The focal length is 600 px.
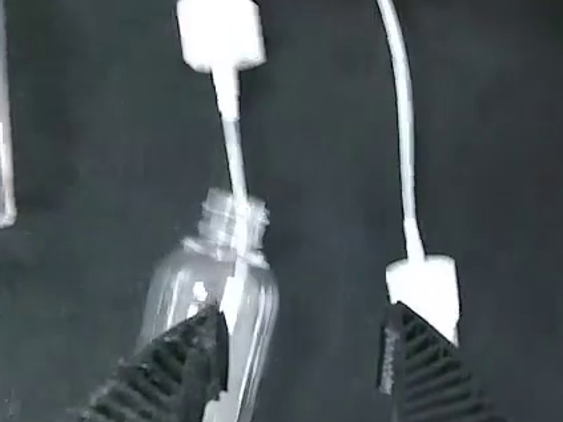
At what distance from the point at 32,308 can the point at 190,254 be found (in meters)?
0.055

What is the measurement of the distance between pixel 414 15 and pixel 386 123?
0.116ft

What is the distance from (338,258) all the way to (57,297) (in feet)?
0.313

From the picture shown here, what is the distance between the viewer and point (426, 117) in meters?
0.207

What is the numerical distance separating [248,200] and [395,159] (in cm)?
5.2

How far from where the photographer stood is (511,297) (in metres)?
0.219

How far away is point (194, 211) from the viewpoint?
7.92 inches

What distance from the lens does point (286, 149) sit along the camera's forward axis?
0.203 meters

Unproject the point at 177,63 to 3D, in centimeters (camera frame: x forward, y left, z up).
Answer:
(19.5, 3.3, 4.7)

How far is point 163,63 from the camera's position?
0.194m

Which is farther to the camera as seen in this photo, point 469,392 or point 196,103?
point 196,103

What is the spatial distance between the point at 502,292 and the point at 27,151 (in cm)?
16.9

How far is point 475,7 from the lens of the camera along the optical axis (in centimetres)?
20.5

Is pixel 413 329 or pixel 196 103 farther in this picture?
pixel 196 103

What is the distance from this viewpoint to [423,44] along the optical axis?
20.4 cm

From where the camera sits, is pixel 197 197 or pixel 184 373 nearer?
pixel 184 373

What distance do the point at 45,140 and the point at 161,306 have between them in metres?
0.065

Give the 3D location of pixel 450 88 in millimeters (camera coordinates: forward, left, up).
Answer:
(207, -57, 41)

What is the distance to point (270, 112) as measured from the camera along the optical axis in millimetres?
201

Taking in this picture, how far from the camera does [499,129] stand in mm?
211

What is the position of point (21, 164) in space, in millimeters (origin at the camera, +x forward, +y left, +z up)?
(193, 82, 15)
